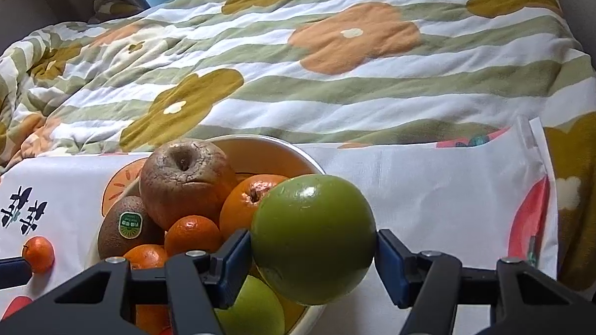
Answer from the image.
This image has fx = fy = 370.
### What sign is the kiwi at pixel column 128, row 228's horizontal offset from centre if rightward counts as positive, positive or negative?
negative

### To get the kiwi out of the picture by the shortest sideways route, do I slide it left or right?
left

